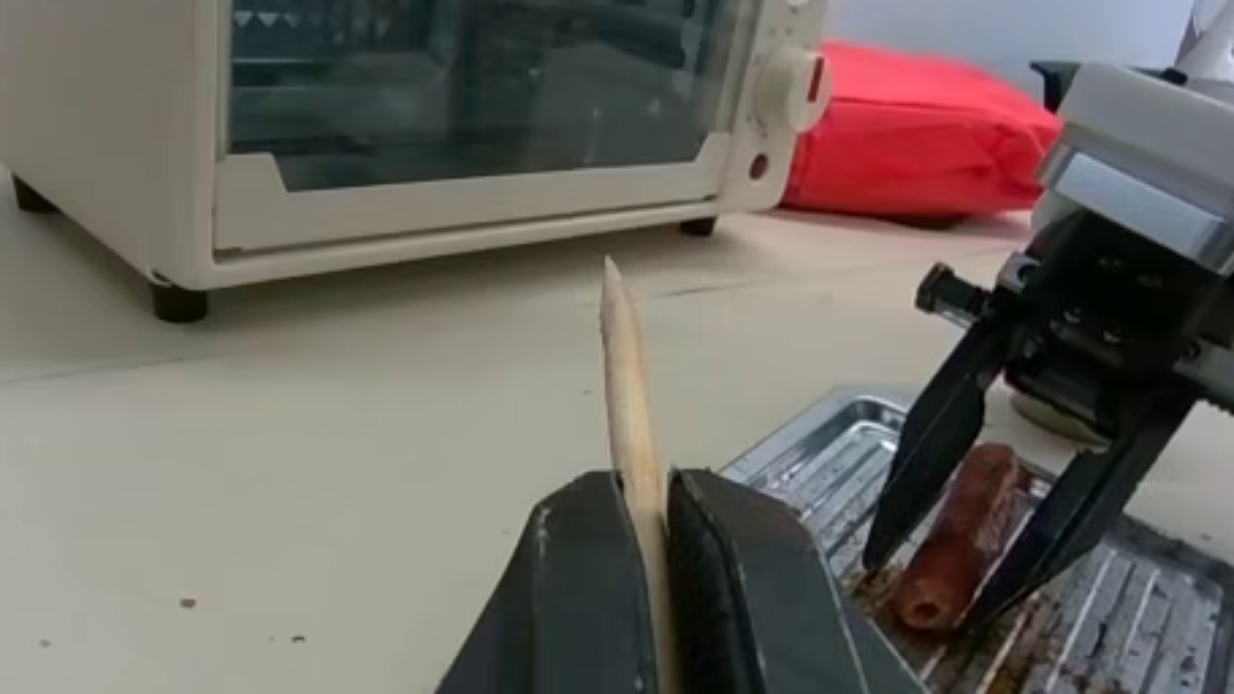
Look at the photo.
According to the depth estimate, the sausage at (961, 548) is 27 cm from the camera.
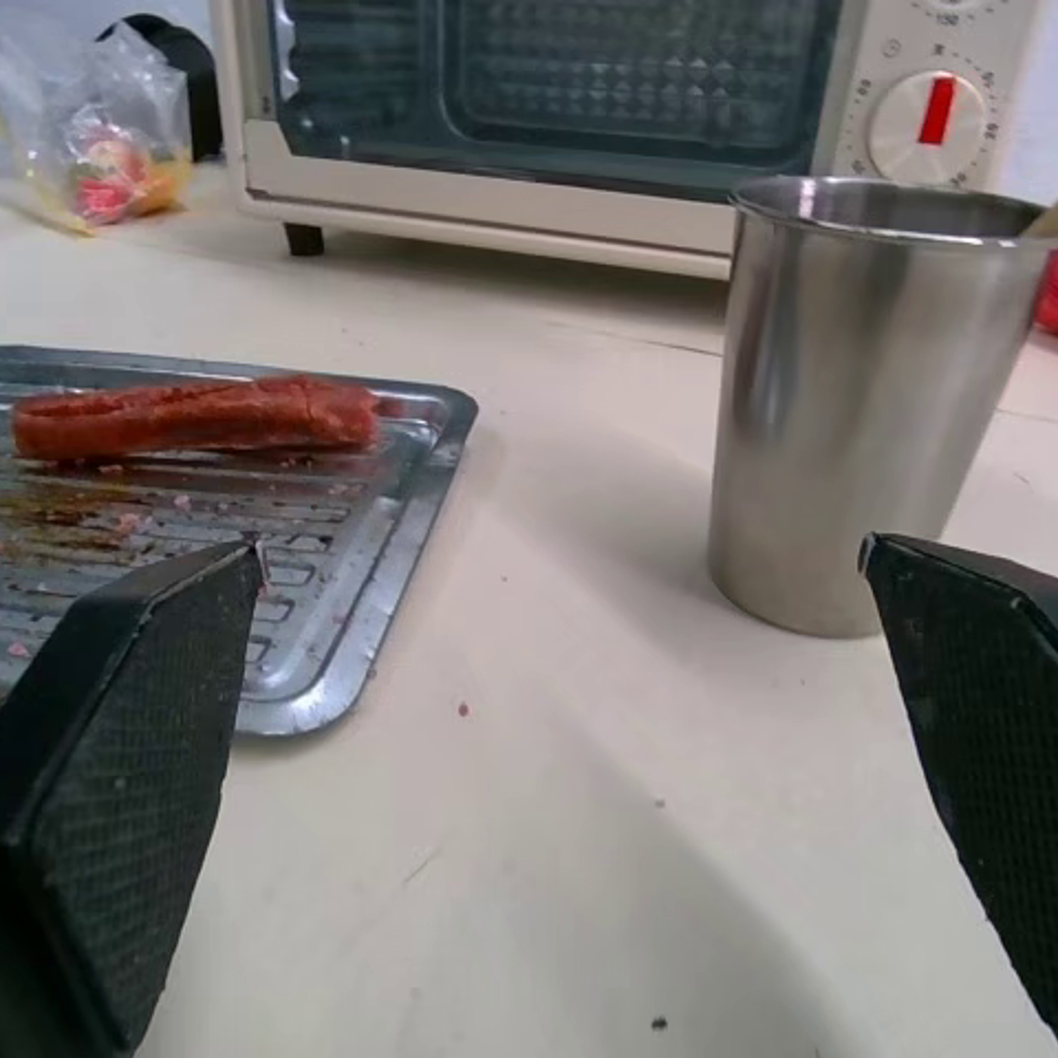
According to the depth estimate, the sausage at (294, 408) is 24 cm from the camera.
